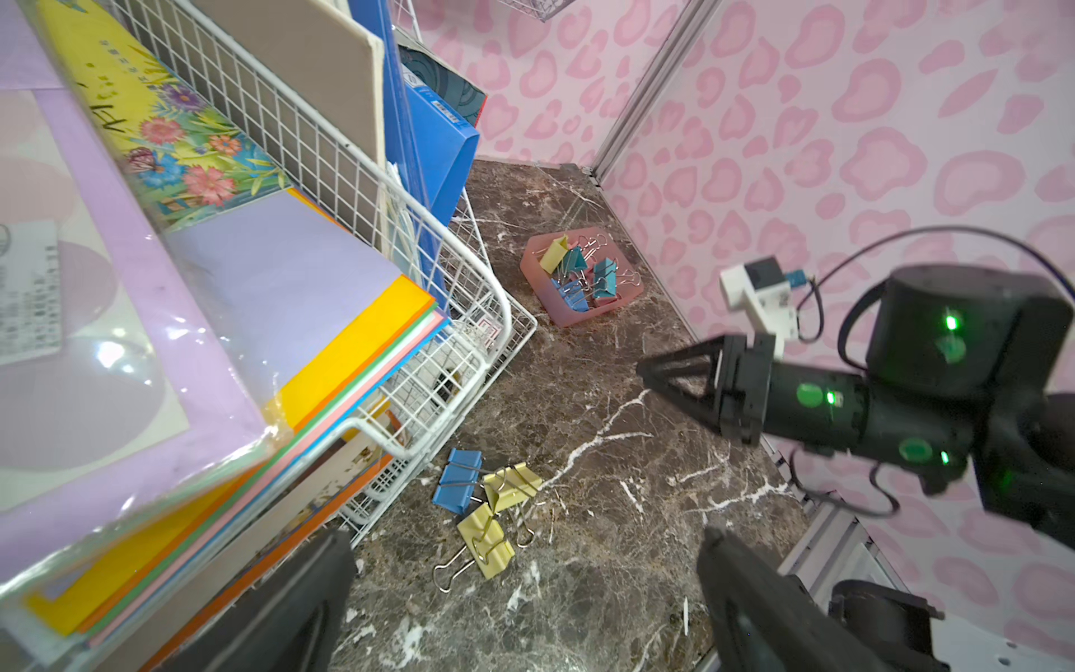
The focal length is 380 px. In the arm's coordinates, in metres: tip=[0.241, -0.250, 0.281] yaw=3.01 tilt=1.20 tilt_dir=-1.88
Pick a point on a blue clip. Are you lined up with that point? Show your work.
Blue clip: pixel (453, 493)
Spot straight below the gripper: (375, 627)
Error right in the picture ≈ 0.044 m
Error up in the picture ≈ 0.093 m
Picture right, in the arm's axes = (cos(yaw), sin(yaw)) = (cos(3.01), sin(3.01)) = (-0.991, 0.131)
Picture up, in the arm's axes = (-sin(yaw), cos(yaw)) = (-0.131, -0.991)
Move = error right × picture right + error up × picture up = 0.044 × (-0.991, 0.131) + 0.093 × (-0.131, -0.991) = (-0.056, -0.086) m
New position = tip + move = (0.241, -0.250) + (-0.056, -0.086) = (0.185, -0.336) m
Length of the move = √((-0.056)² + (-0.086)²) = 0.103 m
Lined up (within 0.02 m)? 0.103 ≥ 0.02, so no
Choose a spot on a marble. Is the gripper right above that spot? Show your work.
Marble: pixel (584, 605)
Spot straight below the gripper: (375, 627)
Error right in the picture ≈ 0.185 m
Error up in the picture ≈ 0.019 m
Picture right, in the arm's axes = (cos(yaw), sin(yaw)) = (cos(3.01), sin(3.01)) = (-0.991, 0.131)
Picture up, in the arm's axes = (-sin(yaw), cos(yaw)) = (-0.131, -0.991)
Move = error right × picture right + error up × picture up = 0.185 × (-0.991, 0.131) + 0.019 × (-0.131, -0.991) = (-0.186, 0.005) m
New position = tip + move = (0.241, -0.250) + (-0.186, 0.005) = (0.055, -0.245) m
Length of the move = √((-0.186)² + 0.005²) = 0.186 m
Lined up (within 0.02 m)? 0.186 ≥ 0.02, so no
